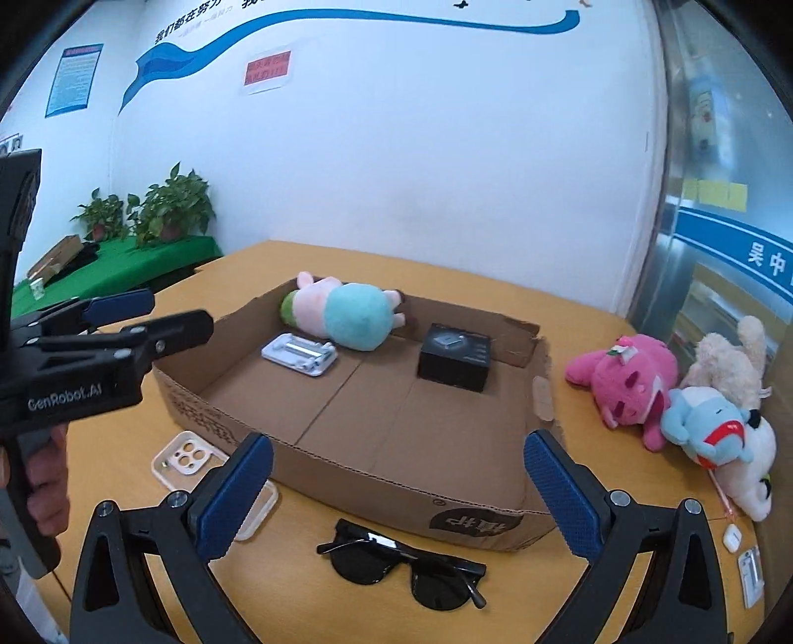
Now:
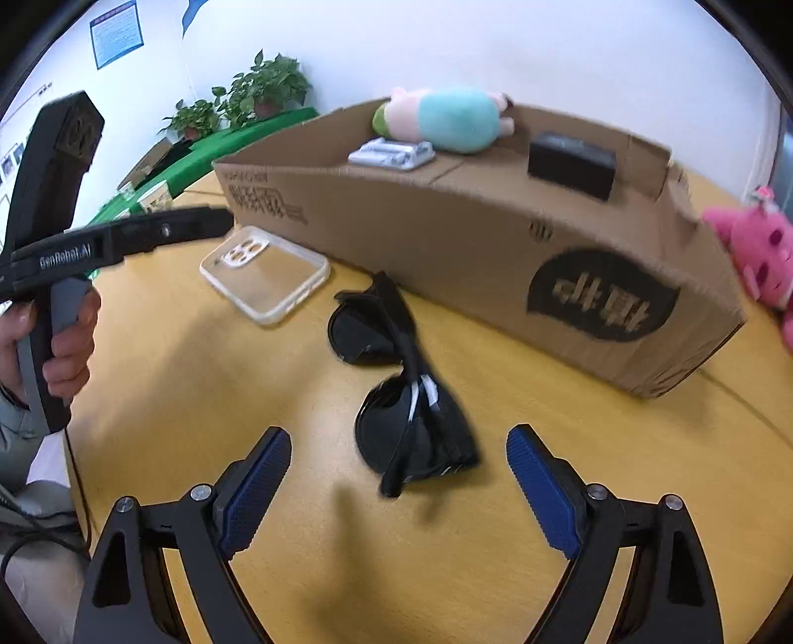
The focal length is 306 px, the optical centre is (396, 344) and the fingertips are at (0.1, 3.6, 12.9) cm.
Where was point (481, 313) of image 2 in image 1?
[395, 525]
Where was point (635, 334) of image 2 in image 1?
[499, 532]
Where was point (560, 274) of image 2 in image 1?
[449, 516]
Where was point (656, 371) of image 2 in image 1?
[516, 541]
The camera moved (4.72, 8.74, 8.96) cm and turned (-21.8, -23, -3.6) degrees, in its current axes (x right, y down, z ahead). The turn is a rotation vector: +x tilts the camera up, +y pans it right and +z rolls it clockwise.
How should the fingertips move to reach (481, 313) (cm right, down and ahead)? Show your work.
Match in image 1: (395, 525)
Lens distortion: too large to triangulate
Depth by eye ~ 17.5 cm
Right of the camera = (x - centre x) * depth / focal length = (481 - 396) * 17.5 / 306 = 4.9 cm
Down from the camera = (y - centre y) * depth / focal length = (313 - 344) * 17.5 / 306 = -1.8 cm
Offset = (right, down, depth) - fingertips = (4.9, -1.8, 17.5) - (0.1, 3.6, 12.9) = (4.8, -5.4, 4.6) cm
Is that point where the fingertips would close? no
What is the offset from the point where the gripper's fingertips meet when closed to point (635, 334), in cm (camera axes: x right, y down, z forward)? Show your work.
Match in image 1: (499, 532)
Lens distortion: too large to triangulate
Depth by eye ~ 11.1 cm
Right of the camera ~ 11.2 cm
Down from the camera ~ -0.4 cm
Offset = (right, down, depth) - fingertips = (11.2, -0.4, 11.1) - (0.1, 3.6, 12.9) = (11.1, -4.0, -1.8) cm
Is that point where the fingertips would close? no
